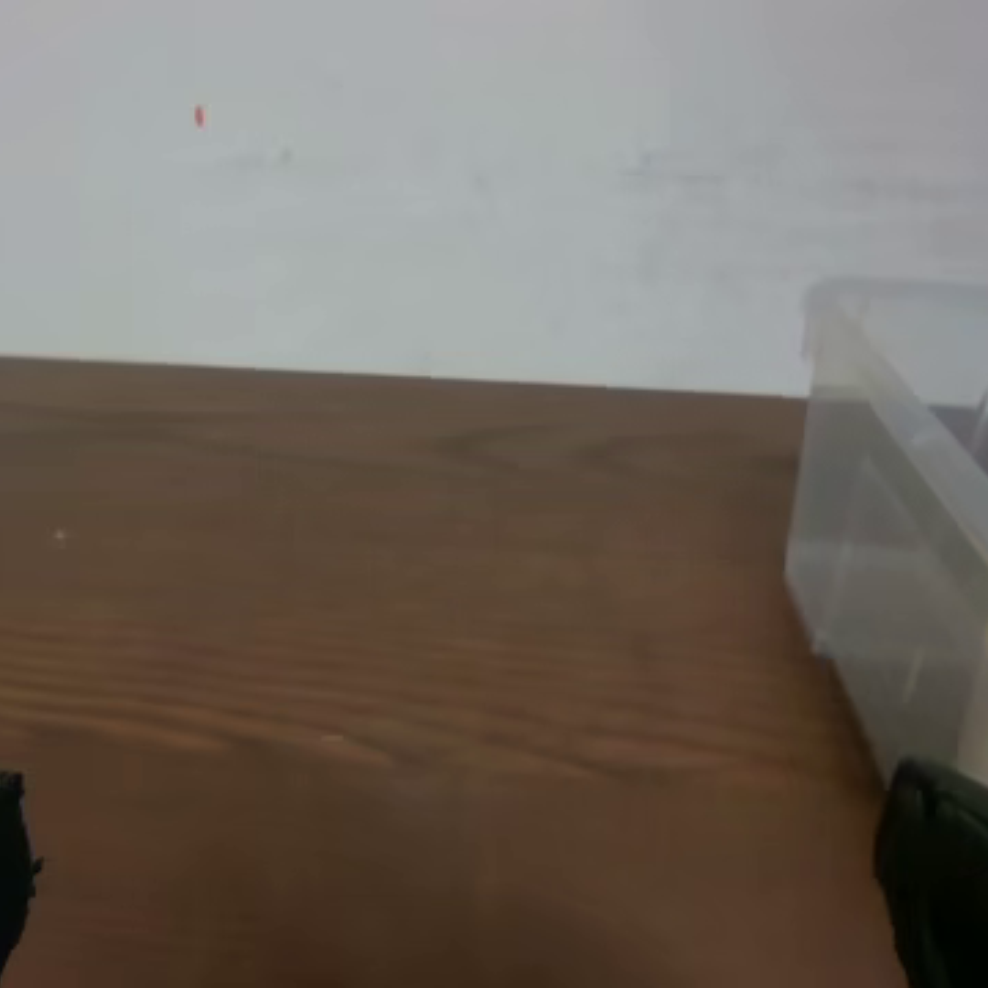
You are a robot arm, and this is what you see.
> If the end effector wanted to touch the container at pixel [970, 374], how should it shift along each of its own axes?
Right: 230 millimetres; down: 49 millimetres; forward: 295 millimetres
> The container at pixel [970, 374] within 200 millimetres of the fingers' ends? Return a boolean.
False
